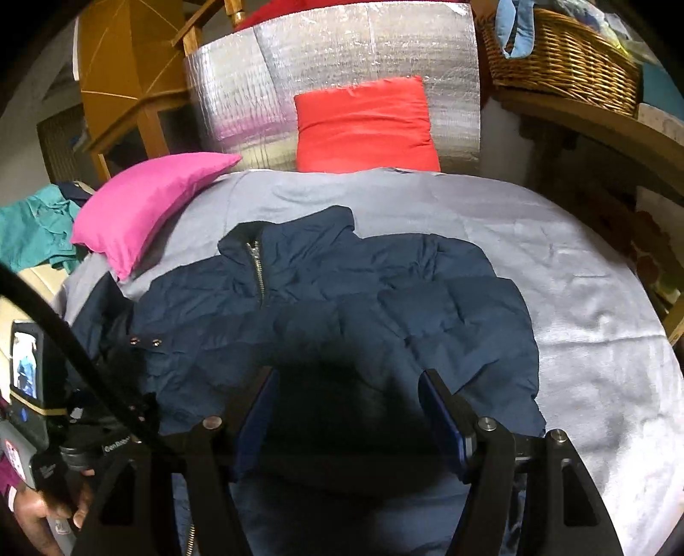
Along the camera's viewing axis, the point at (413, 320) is 19.9 centimetres out.
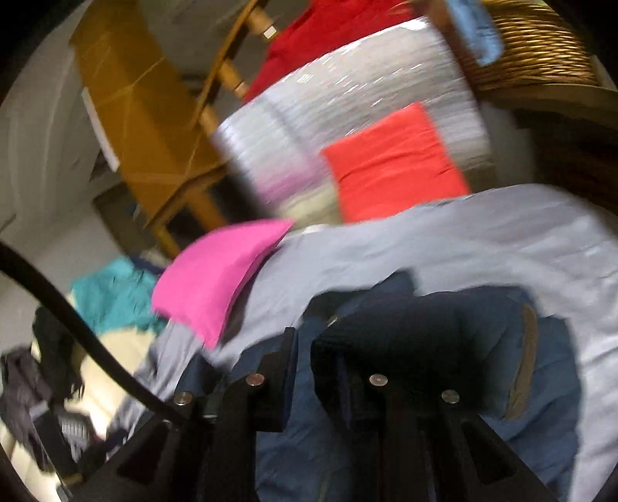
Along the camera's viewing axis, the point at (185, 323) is 51.4 centimetres out.
